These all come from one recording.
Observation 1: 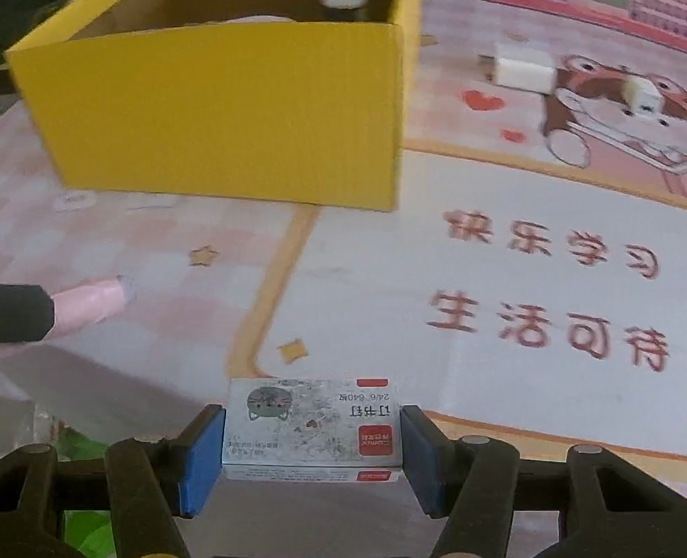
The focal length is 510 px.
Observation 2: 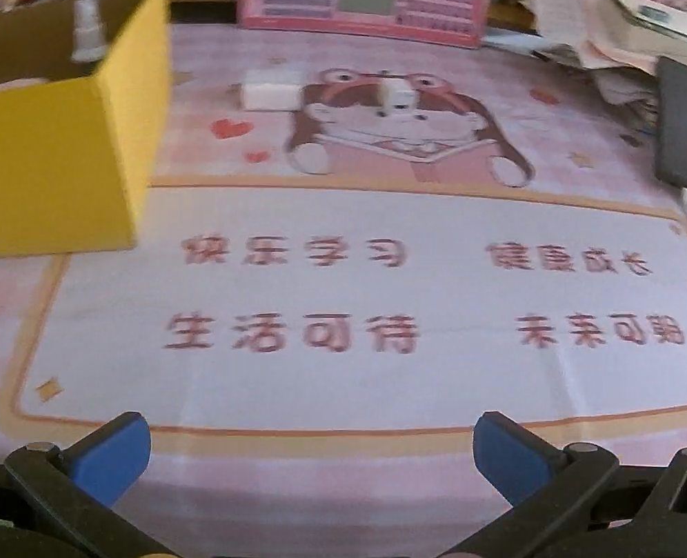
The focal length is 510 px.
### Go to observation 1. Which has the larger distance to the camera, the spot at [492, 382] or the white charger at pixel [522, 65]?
the white charger at pixel [522, 65]

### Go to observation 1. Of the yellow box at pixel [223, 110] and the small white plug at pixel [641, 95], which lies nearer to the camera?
the yellow box

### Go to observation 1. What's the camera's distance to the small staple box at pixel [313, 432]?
13.8 centimeters

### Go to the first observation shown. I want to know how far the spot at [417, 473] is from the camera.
11.1 centimeters

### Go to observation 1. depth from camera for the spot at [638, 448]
20.6 centimeters

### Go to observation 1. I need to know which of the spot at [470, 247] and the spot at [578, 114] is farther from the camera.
the spot at [578, 114]

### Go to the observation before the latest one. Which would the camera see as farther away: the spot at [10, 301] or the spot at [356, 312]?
the spot at [356, 312]

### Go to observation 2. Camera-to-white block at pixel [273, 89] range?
42.8 centimeters

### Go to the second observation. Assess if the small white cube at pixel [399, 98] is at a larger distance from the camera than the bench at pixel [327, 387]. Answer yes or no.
yes

